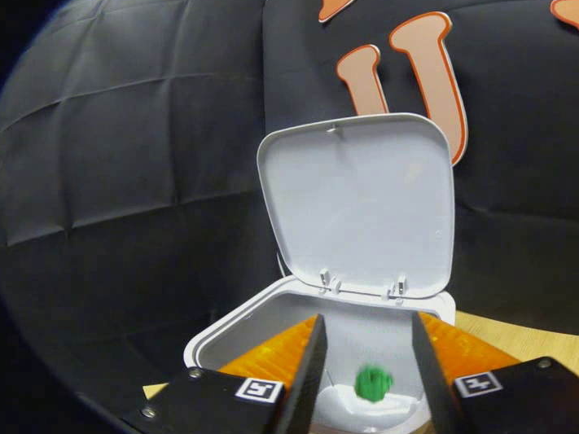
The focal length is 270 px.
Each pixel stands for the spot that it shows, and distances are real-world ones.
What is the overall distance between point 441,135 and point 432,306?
7.16 inches

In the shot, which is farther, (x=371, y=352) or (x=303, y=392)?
(x=371, y=352)

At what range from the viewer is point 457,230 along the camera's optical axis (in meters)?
0.39

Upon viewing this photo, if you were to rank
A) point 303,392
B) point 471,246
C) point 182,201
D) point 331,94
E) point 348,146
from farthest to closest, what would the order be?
1. point 182,201
2. point 331,94
3. point 471,246
4. point 348,146
5. point 303,392

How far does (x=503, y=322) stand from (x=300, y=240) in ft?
1.62

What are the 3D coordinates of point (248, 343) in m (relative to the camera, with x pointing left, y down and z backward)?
(0.055, 0.160, -0.263)

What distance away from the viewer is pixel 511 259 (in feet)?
1.02

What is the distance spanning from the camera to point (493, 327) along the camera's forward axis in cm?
37.8

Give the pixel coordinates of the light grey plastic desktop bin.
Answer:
(398, 424)

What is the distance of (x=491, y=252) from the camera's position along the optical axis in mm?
344

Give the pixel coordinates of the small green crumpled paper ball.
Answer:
(373, 383)

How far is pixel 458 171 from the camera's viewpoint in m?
0.35

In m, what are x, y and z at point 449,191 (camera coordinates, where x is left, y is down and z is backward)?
(-0.128, -0.023, -0.181)

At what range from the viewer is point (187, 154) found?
680mm

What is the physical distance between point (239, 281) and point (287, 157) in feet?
2.07

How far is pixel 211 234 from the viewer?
0.76 metres

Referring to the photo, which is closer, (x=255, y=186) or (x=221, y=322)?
(x=221, y=322)

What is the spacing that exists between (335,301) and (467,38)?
19.14 inches

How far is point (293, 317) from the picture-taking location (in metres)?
0.33
